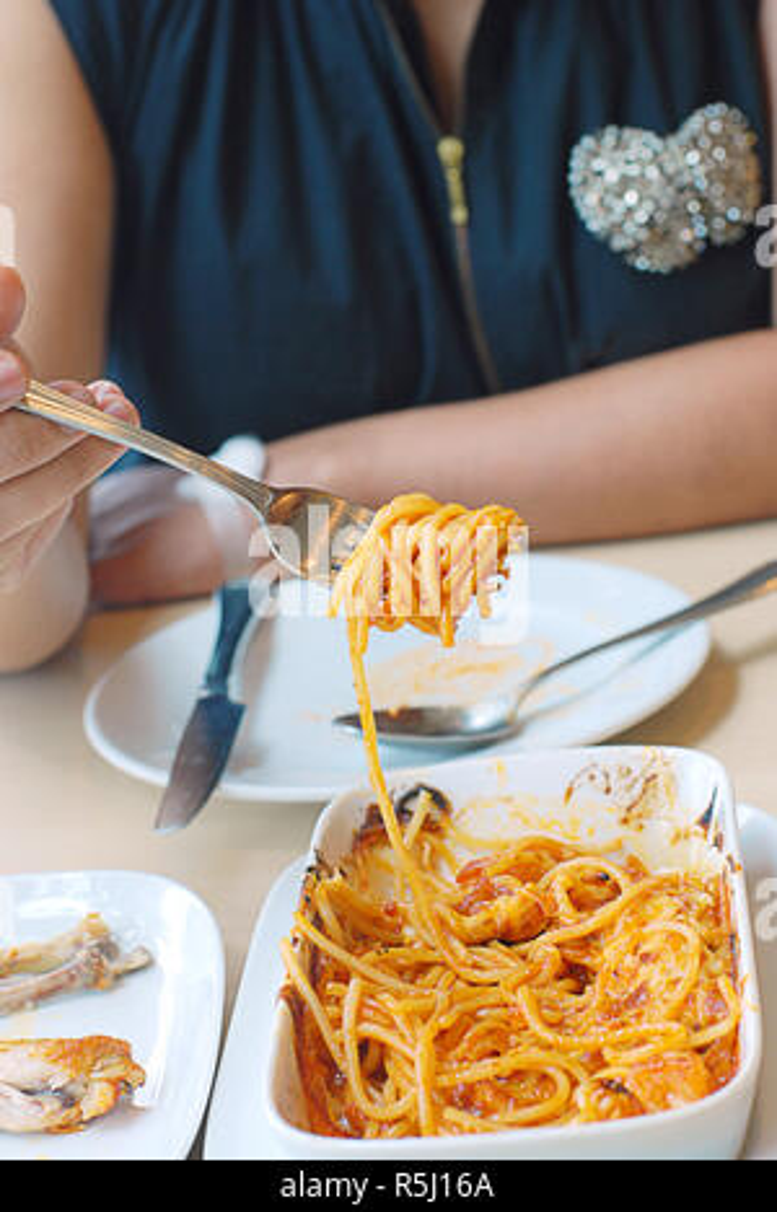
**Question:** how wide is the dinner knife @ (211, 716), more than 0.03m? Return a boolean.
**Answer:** false

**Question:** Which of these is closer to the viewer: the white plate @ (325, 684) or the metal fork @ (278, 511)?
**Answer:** the metal fork

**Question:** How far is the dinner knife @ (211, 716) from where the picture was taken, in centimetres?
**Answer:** about 75.8cm

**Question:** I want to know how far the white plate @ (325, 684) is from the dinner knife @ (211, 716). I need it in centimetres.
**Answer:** about 7.1cm

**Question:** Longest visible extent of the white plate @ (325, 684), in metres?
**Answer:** about 0.255m

